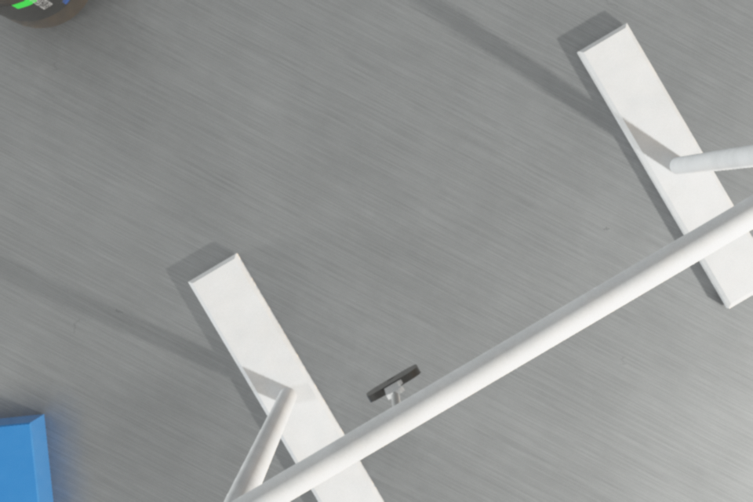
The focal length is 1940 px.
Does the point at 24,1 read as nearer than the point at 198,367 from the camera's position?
Yes

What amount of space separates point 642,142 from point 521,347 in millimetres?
432

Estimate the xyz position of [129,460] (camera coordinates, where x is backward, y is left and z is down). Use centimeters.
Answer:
(-105.3, 13.4, 11.4)

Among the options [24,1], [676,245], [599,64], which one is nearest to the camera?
[676,245]

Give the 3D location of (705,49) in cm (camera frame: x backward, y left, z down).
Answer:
(-104.8, -17.8, -10.9)

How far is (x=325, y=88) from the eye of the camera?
1.05m

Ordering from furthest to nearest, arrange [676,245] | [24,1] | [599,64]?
[599,64], [24,1], [676,245]

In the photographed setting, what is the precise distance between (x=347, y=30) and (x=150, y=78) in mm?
109

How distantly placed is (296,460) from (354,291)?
0.316 feet

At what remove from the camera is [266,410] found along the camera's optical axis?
1041 mm

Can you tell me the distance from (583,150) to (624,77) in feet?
0.15

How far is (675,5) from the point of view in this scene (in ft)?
3.44

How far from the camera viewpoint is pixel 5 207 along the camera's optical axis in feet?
3.44

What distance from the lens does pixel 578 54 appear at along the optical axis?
41.11 inches

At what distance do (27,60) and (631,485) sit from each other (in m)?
0.40

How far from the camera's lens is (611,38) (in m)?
1.04

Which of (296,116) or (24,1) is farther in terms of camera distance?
(296,116)

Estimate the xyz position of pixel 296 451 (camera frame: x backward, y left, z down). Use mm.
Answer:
(-1041, 43, 108)

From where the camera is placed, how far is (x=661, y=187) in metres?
1.04

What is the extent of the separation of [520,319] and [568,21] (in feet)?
0.54

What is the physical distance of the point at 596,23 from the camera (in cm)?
104.8

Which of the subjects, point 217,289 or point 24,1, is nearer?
point 24,1

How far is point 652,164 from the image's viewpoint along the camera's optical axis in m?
1.04
